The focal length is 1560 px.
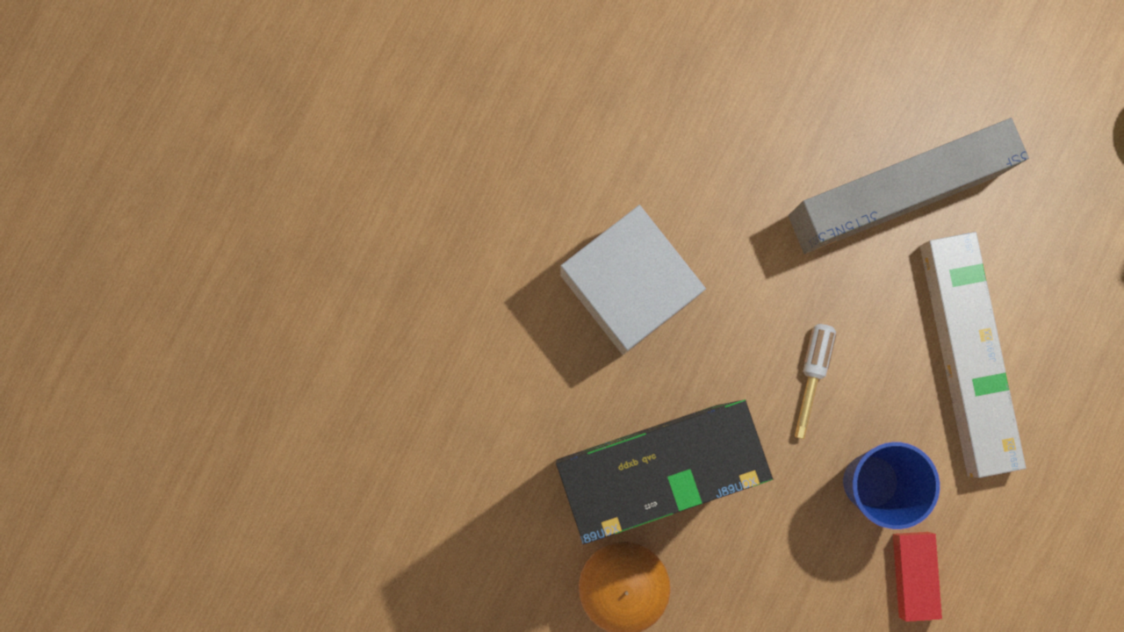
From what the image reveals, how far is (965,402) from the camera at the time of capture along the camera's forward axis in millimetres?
1299

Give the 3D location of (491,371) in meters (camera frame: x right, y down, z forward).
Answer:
(-0.061, 0.048, 1.338)

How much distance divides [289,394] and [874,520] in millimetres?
500

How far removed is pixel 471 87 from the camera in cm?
135.6

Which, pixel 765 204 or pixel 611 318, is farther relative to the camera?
pixel 765 204

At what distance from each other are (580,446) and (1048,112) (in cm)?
49.9

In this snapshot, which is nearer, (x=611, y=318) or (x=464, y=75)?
(x=611, y=318)

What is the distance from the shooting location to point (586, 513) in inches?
43.90

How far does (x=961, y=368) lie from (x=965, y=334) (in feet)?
0.092

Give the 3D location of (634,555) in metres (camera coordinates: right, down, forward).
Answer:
(0.059, 0.194, 1.269)

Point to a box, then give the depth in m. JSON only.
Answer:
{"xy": [631, 280], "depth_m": 1.261}

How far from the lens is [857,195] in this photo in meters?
1.263

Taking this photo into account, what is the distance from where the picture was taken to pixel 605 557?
1.270 m

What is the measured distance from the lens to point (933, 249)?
51.51 inches

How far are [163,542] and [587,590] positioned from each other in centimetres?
36.5

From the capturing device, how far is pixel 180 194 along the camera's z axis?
1349 mm

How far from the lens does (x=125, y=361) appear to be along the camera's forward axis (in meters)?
1.338
